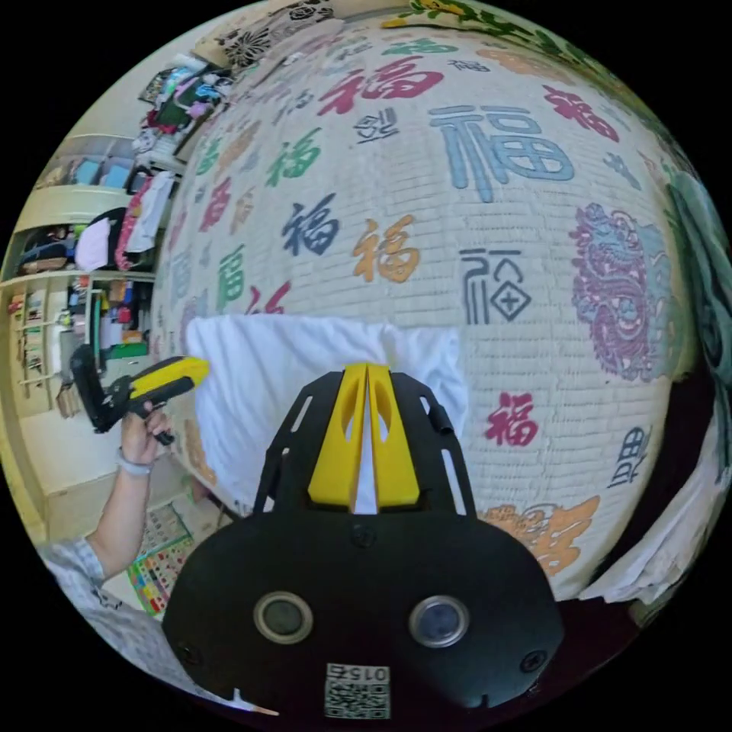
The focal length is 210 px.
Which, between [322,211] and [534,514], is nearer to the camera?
[534,514]

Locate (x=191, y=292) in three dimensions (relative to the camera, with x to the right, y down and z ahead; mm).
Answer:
(-331, -145, 308)

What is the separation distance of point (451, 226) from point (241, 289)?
0.245 m

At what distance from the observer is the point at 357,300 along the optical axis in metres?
0.170

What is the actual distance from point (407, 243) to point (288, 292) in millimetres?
123

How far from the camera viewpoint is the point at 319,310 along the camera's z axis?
18.5 centimetres

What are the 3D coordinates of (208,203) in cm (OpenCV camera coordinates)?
(-32.0, -33.1, 27.9)

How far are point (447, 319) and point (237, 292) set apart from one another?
253mm

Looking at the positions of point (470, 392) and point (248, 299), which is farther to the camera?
point (248, 299)

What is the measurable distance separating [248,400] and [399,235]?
0.249 m

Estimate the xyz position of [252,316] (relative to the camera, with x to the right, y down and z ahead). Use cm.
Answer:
(-13.7, -6.2, 22.7)

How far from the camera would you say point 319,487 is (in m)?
0.060

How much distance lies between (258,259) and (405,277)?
0.179 meters

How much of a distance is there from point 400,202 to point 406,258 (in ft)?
0.170

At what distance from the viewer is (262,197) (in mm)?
206

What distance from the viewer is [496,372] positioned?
13.4cm

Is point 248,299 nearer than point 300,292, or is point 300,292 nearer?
point 300,292

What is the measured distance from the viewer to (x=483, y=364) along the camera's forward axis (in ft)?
0.451

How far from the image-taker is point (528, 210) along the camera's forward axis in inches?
4.14

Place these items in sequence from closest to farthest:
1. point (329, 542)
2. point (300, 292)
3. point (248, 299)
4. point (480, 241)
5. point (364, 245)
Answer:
point (329, 542) < point (480, 241) < point (364, 245) < point (300, 292) < point (248, 299)

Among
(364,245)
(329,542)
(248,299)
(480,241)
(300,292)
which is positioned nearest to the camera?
(329,542)

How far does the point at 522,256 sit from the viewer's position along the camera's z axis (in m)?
0.115

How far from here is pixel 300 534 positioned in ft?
0.142
